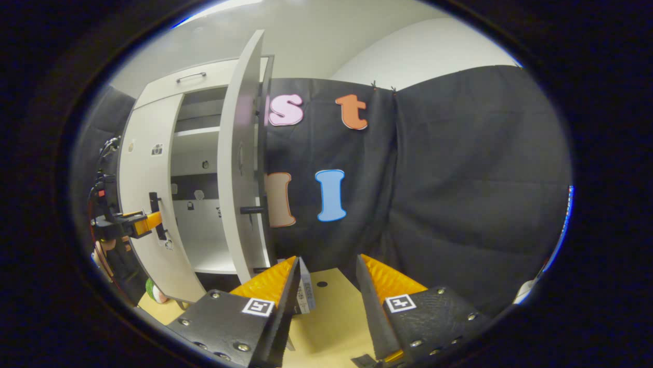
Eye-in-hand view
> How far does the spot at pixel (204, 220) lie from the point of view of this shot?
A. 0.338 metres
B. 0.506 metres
B
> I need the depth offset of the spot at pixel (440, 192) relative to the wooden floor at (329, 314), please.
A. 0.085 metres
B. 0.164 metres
B
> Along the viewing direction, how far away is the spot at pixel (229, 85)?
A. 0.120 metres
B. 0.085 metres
A
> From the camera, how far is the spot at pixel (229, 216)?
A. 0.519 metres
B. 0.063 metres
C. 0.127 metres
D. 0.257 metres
C
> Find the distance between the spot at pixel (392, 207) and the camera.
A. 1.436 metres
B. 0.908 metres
B
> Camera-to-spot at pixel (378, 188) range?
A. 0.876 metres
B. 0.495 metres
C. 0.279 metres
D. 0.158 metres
A
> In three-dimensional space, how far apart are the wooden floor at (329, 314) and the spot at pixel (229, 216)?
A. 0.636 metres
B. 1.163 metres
A
